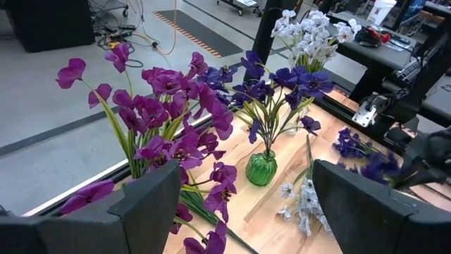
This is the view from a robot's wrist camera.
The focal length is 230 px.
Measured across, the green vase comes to 0.07 meters.
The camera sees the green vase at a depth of 0.51 meters.
